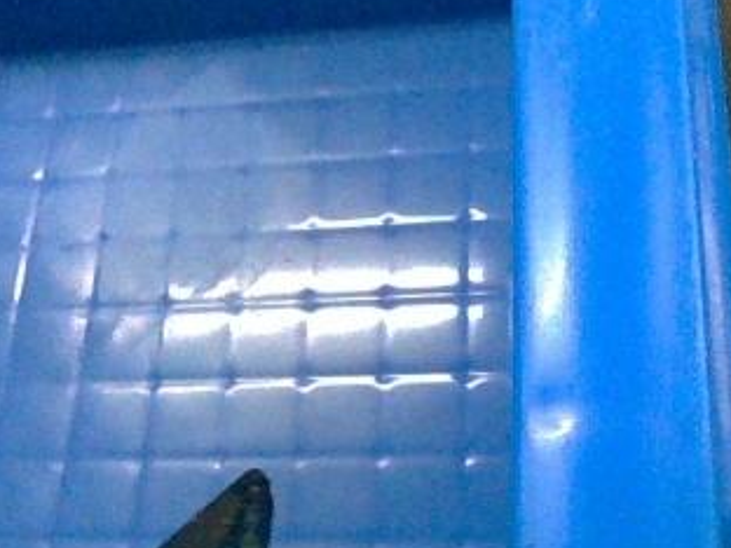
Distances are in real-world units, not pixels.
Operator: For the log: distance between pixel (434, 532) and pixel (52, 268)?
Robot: about 13.4 centimeters
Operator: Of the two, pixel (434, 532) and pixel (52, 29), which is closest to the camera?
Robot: pixel (434, 532)
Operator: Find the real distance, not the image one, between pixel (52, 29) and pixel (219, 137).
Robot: about 7.3 centimeters
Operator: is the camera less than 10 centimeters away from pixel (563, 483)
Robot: yes
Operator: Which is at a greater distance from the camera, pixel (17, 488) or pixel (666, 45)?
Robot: pixel (17, 488)
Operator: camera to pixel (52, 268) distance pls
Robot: about 27.9 centimeters
